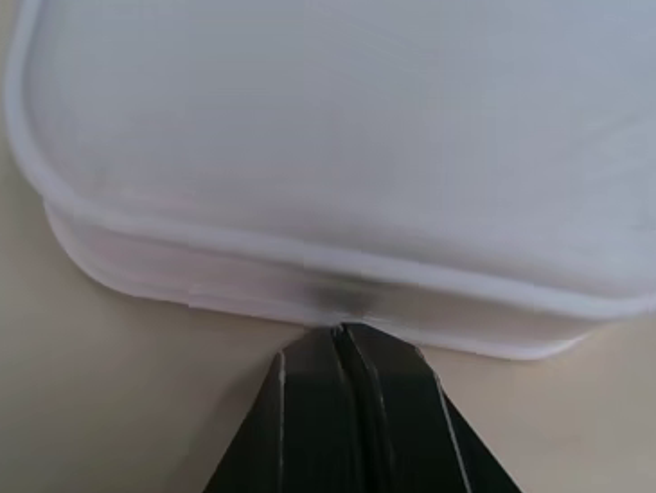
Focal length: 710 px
How long would a straight line from the white box @ column 360, row 76 to pixel column 286, row 286 be? Roughly is fine.
27 mm

Let me check the distance from pixel column 27, row 306 to pixel column 58, row 209. Roughly is fine.
25 mm

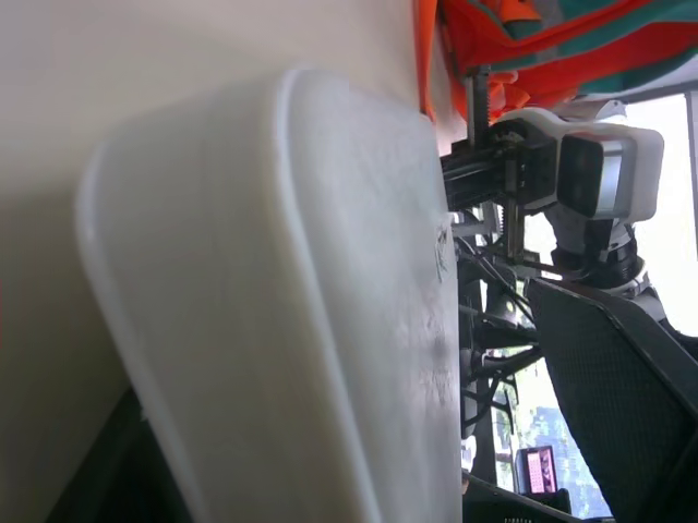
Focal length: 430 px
How long would a straight line from pixel column 558, row 76 to the white box @ column 305, row 305 be? Roughly is fine.
512 mm

Let me check the distance from pixel column 660, row 497 to pixel column 506, row 96. Roughly is fine.
489 mm

